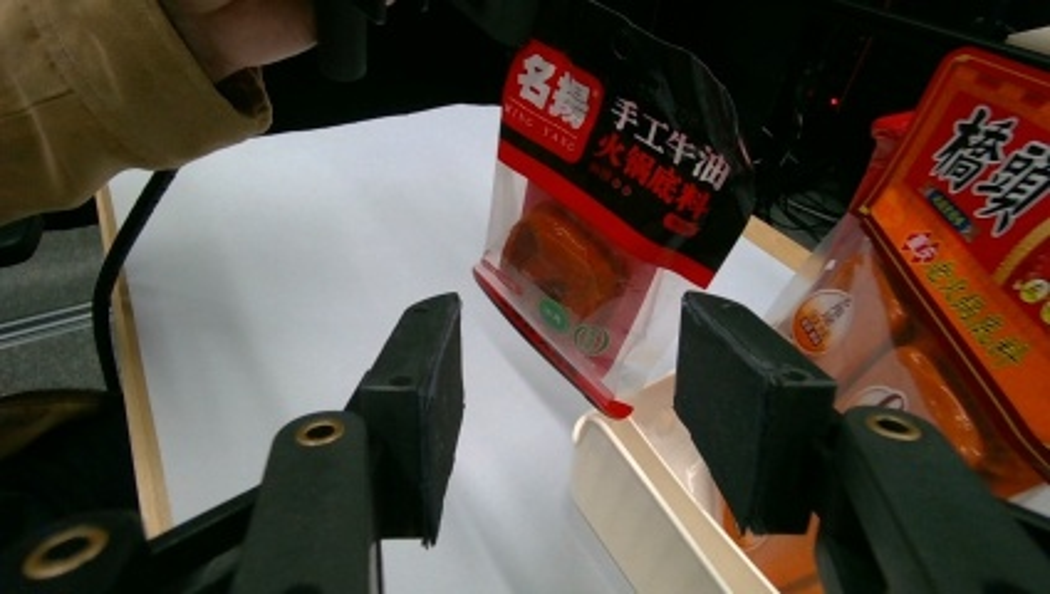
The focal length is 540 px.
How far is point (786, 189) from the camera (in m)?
1.92
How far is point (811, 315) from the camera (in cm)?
28.0
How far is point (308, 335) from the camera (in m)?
0.38
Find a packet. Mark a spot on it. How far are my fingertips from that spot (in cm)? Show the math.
Where the fingertips would meet: pixel (566, 328), depth ≈ 11.2 cm
Packet: pixel (625, 199), depth ≈ 17.9 cm
Forward = object depth - fingertip depth = 17.9 - 11.2 = 6.7 cm
Right of the fingertips ≈ 2.5 cm
Down from the fingertips ≈ -3.9 cm
Straight-line distance = √(forward² + right² + down²) = √(6.7² + 2.5² + (-3.9)²) = 8.1 cm
